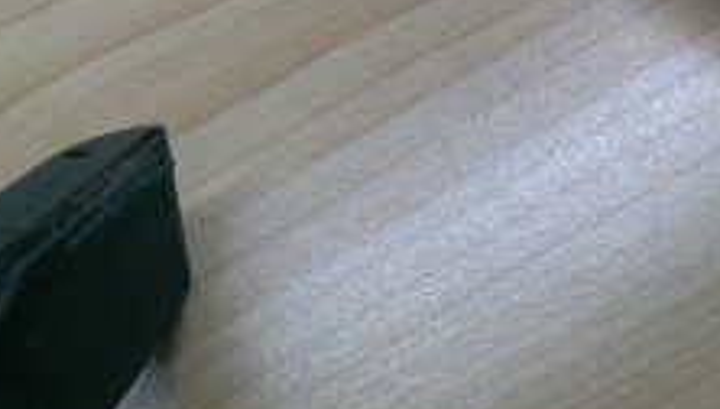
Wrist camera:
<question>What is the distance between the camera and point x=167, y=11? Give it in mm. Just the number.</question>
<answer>120</answer>
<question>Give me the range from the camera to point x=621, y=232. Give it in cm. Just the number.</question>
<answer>9.7</answer>
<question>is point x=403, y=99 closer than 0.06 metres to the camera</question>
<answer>No.</answer>
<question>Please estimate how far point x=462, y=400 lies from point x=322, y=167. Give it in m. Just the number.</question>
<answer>0.039</answer>
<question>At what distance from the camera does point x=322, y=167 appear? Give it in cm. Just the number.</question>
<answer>10.7</answer>
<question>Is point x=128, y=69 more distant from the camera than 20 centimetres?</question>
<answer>No.</answer>
